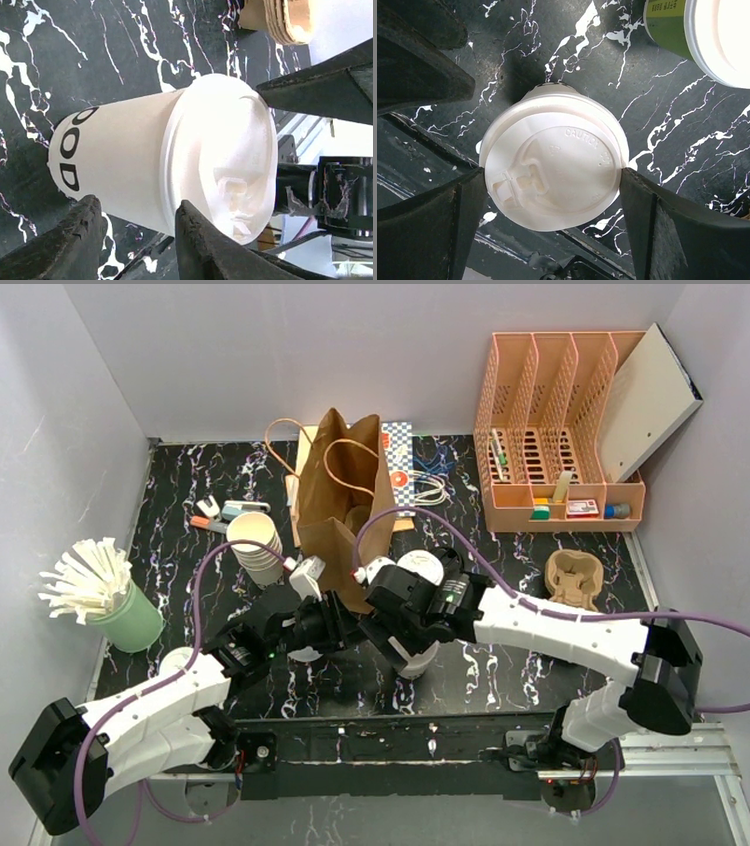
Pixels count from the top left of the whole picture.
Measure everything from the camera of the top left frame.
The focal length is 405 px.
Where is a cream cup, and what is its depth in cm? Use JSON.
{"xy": [120, 163], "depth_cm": 20.2}
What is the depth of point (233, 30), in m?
0.45
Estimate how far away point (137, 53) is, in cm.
32.3
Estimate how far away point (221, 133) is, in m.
0.18
